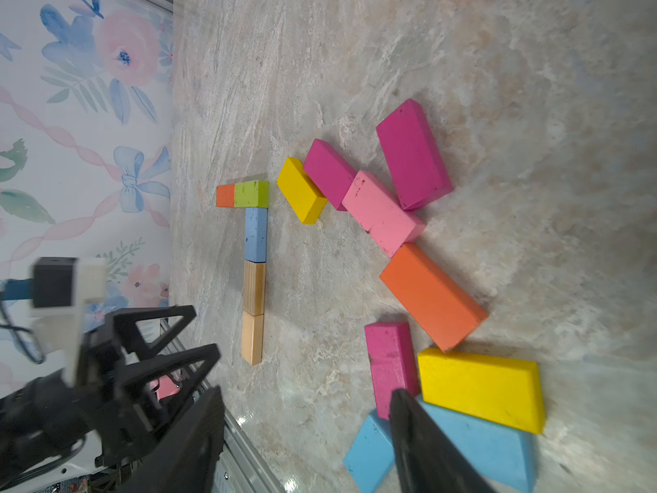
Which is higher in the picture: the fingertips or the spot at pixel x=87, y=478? The fingertips.
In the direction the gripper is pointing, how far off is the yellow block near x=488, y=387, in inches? 1.5 in.
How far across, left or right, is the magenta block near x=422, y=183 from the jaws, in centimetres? 6.7 cm to the right.
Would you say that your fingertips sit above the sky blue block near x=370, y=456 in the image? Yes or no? Yes.
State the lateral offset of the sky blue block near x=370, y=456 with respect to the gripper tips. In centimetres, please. 4.3 cm to the right.
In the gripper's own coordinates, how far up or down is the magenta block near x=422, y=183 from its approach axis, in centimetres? 4.4 cm up.
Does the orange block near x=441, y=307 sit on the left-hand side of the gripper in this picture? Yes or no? No.
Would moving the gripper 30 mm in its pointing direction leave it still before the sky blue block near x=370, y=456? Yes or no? Yes.
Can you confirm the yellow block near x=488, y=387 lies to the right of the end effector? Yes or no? Yes.
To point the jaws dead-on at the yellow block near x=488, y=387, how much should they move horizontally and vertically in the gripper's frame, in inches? 3.6 in to the right / 1.5 in down.
